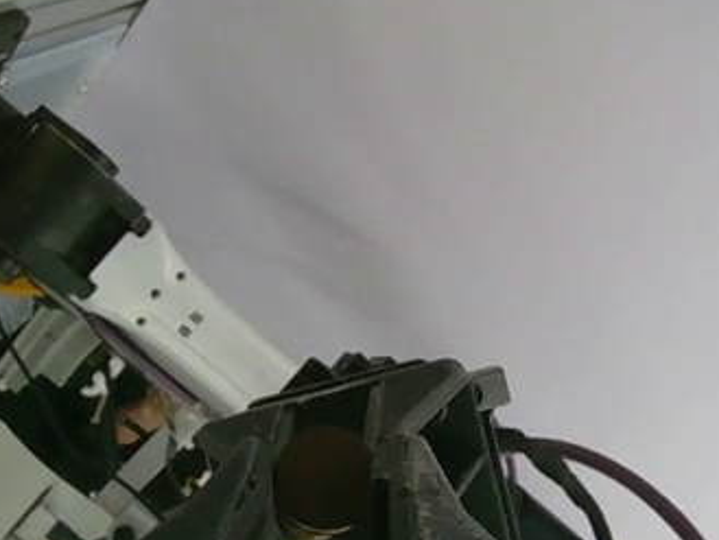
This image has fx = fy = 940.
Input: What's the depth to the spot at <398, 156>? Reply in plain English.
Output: Relative to the camera, the spot at <398, 156> sits at a depth of 76.9 cm.
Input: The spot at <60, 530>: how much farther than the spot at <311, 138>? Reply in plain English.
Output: The offset in depth of the spot at <60, 530> relative to the spot at <311, 138> is 238.0 cm.
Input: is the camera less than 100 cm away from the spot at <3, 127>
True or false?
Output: true
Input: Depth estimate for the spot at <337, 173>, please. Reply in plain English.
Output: In camera coordinates, the spot at <337, 173> has a depth of 79.2 cm.
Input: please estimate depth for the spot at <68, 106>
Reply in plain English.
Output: From the lens, the spot at <68, 106> is about 83.0 cm away.
